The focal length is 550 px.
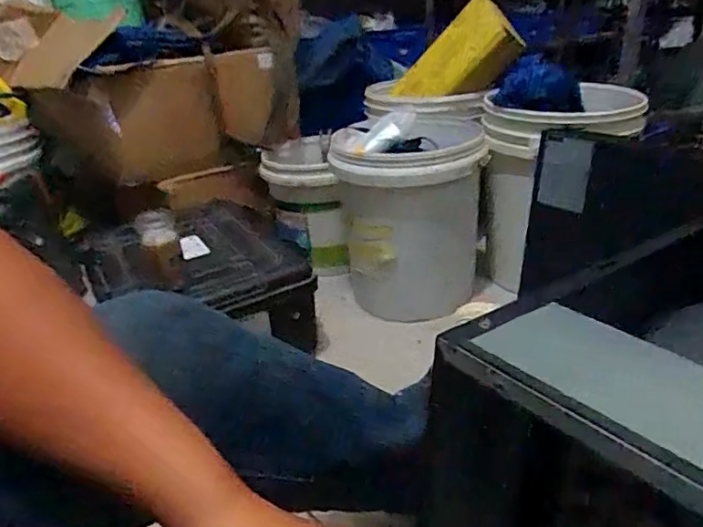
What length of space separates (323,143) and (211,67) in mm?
283

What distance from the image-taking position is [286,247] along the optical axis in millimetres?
976

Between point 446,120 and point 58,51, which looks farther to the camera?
point 58,51

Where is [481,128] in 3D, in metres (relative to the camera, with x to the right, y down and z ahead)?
(0.252, -0.261, 1.047)

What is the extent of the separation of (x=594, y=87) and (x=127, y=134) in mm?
1021

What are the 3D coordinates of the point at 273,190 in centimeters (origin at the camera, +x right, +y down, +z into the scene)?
(-16.4, -15.7, 119.9)

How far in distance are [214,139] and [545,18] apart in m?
0.92

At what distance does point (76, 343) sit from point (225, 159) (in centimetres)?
97.6

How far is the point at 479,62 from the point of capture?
1.16 meters

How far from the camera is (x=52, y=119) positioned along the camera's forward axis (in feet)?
4.09

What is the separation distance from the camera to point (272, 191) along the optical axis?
1.20 meters

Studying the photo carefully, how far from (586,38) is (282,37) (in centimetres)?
77.0

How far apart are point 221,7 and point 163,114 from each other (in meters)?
0.28

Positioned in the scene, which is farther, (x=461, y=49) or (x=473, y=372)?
(x=461, y=49)

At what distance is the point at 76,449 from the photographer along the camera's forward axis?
0.30 m

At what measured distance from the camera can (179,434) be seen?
1.005ft

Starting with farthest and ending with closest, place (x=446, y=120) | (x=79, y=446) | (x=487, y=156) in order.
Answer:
(x=446, y=120), (x=487, y=156), (x=79, y=446)

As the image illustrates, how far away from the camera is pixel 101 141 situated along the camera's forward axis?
124.7cm

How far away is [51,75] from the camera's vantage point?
1379mm

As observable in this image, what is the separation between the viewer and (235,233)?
1.05m

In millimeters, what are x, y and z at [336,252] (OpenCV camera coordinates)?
(-29, -25, 1185)

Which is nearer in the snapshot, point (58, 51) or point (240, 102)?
point (240, 102)

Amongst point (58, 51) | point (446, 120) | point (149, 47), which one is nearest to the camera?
point (446, 120)
